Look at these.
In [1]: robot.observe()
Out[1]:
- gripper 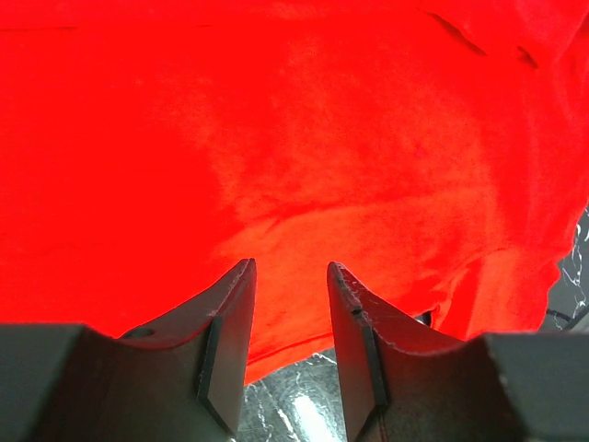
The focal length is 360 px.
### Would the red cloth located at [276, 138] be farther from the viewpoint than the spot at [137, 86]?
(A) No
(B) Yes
B

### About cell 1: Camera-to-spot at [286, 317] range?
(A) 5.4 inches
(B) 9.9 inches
B

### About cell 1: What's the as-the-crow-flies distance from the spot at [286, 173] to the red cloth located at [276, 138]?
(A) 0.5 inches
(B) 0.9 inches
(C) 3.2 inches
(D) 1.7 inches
B

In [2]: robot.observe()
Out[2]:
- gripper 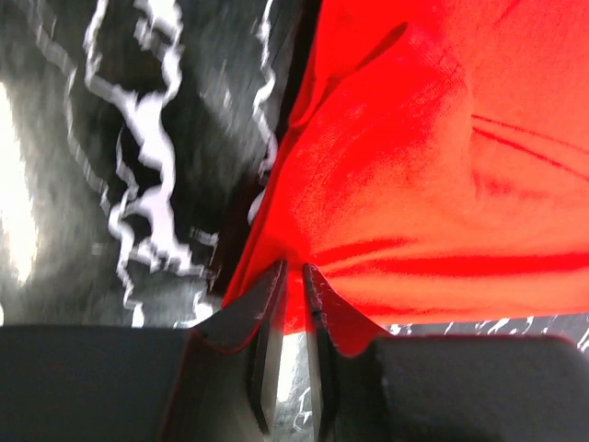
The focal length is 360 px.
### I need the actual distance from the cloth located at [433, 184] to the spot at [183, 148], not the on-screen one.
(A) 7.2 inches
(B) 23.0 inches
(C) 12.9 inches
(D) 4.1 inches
D

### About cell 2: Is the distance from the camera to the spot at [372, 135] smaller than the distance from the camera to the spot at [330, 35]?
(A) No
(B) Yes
A

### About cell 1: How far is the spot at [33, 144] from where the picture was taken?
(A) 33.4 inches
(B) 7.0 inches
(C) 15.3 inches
B

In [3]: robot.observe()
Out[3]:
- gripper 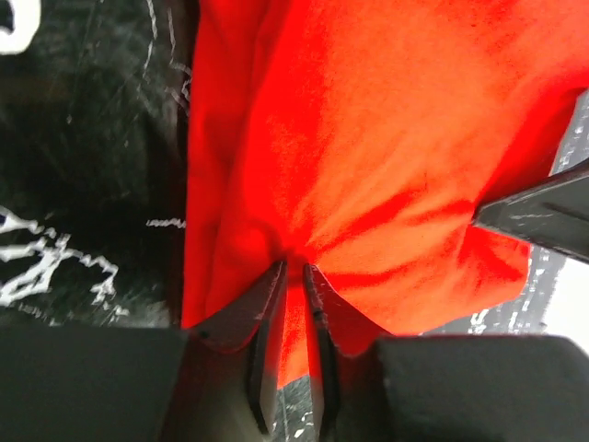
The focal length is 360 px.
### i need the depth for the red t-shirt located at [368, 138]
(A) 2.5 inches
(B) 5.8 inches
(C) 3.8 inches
B

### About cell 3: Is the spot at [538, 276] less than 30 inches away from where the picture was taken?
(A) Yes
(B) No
A

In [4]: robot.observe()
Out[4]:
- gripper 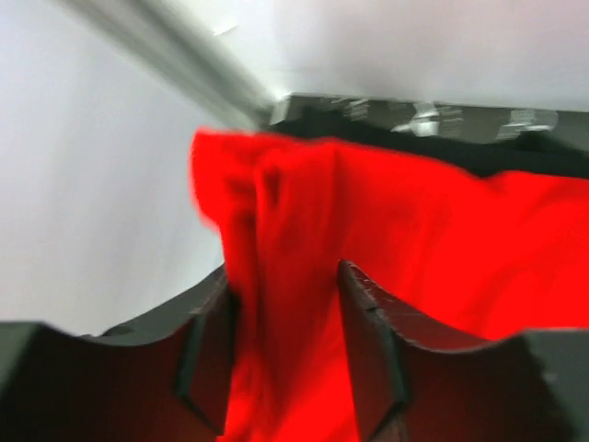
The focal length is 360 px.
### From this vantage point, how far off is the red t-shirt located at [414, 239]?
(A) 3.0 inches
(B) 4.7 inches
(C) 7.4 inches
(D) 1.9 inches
C

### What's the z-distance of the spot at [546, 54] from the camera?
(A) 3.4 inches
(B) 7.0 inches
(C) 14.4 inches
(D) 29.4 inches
B

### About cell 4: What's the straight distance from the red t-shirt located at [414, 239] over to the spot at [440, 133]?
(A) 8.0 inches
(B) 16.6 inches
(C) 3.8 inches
C

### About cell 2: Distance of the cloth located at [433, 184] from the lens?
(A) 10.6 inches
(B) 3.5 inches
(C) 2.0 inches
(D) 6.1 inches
D

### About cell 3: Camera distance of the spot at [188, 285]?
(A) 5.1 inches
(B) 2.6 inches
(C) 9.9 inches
A

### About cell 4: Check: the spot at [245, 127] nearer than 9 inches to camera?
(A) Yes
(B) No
B

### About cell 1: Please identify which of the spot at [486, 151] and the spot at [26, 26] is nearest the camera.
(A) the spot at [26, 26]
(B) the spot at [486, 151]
A

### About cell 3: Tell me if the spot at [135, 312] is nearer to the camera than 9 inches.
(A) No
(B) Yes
B

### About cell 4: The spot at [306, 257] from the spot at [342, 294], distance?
0.8 inches

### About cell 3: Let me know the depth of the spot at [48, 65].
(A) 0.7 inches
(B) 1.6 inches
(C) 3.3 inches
C

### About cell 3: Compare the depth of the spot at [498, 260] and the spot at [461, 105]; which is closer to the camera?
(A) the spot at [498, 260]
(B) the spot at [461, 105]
B

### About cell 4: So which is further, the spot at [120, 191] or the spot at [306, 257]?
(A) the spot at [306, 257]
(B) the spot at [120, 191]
B

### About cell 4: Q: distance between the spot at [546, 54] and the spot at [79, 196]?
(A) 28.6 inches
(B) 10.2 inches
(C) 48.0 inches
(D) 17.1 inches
B

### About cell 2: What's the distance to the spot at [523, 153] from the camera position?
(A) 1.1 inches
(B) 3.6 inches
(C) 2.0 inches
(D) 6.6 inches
D

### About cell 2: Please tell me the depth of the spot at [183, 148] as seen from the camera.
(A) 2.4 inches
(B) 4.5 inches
B

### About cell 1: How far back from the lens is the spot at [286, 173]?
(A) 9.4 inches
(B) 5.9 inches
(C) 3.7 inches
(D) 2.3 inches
A

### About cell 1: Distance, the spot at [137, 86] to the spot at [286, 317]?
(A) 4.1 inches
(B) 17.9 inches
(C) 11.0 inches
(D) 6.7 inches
D

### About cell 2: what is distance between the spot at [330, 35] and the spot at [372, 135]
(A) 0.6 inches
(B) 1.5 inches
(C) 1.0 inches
B

